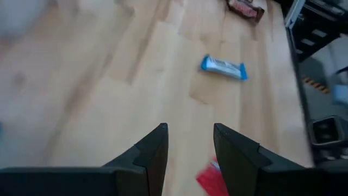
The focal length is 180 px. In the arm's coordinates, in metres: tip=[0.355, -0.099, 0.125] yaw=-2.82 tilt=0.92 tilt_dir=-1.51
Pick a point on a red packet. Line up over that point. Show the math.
Red packet: pixel (209, 177)
Going straight down, the gripper lands at: (150, 165)
Error right in the picture ~ 0.076 m
Error up in the picture ~ -0.010 m
Picture right, in the arm's axes = (cos(yaw), sin(yaw)) = (cos(-2.82), sin(-2.82)) = (-0.949, -0.316)
Picture up, in the arm's axes = (-sin(yaw), cos(yaw)) = (0.316, -0.949)
Move = error right * picture right + error up * picture up = 0.076 * (-0.949, -0.316) + (-0.010) * (0.316, -0.949) = (-0.075, -0.015) m
New position = tip + move = (0.355, -0.099) + (-0.075, -0.015) = (0.280, -0.114) m
Distance to move = sqrt((-0.075)**2 + (-0.015)**2) = 0.076 m
Lined up before the move (within 0.02 m)? 0.076 >= 0.02, so no
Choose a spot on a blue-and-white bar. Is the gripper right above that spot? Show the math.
Blue-and-white bar: pixel (224, 67)
Going straight down, the gripper lands at: (150, 165)
Error right in the picture ~ 0.114 m
Error up in the picture ~ 0.164 m
Picture right, in the arm's axes = (cos(yaw), sin(yaw)) = (cos(-2.82), sin(-2.82)) = (-0.949, -0.316)
Picture up, in the arm's axes = (-sin(yaw), cos(yaw)) = (0.316, -0.949)
Move = error right * picture right + error up * picture up = 0.114 * (-0.949, -0.316) + 0.164 * (0.316, -0.949) = (-0.056, -0.192) m
New position = tip + move = (0.355, -0.099) + (-0.056, -0.192) = (0.299, -0.291) m
Distance to move = sqrt((-0.056)**2 + (-0.192)**2) = 0.200 m
Lined up (within 0.02 m)? 0.200 >= 0.02, so no
